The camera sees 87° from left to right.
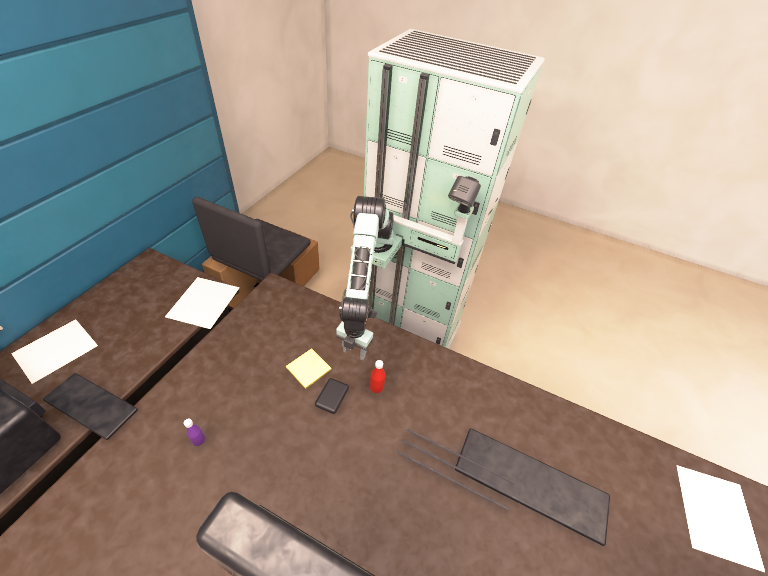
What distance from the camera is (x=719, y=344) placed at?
2.880 m

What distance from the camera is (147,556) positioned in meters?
1.178

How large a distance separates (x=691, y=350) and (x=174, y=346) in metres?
3.212

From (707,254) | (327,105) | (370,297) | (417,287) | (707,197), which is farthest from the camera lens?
(327,105)

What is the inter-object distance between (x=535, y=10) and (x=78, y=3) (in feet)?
9.030

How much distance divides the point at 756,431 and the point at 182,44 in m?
3.738

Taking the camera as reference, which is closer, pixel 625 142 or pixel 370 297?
pixel 370 297

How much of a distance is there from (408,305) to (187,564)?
144.0 centimetres

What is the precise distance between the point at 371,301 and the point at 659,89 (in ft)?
8.303

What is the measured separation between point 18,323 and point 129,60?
3.788 feet

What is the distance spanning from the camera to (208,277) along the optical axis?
1.975 m

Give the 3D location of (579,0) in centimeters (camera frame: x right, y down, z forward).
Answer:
(131.0, -192.7, 273.3)

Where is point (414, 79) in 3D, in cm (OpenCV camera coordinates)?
(10.7, -72.9, 142.6)

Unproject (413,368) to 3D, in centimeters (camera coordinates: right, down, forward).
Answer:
(12.1, 33.1, 167.7)

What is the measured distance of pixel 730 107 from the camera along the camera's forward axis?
8.975ft

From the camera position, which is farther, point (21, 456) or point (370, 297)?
point (370, 297)

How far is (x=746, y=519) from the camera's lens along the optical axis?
1359 mm

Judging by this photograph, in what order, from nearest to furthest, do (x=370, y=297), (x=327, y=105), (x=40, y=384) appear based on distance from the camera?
(x=40, y=384), (x=370, y=297), (x=327, y=105)

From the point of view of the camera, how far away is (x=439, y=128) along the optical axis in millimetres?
1499

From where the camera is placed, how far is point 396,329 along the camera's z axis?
5.940ft

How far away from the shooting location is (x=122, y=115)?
1.714 metres

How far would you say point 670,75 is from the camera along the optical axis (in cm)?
276.9
